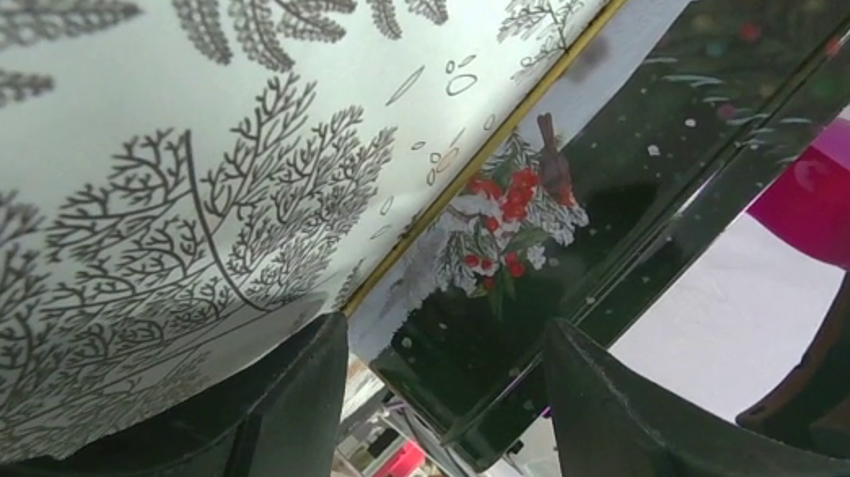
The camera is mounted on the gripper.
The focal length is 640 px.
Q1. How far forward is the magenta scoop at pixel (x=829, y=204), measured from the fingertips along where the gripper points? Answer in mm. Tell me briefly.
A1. Roughly 91 mm ahead of the tips.

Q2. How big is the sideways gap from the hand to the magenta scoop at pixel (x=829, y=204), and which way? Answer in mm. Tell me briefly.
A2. About 148 mm right.

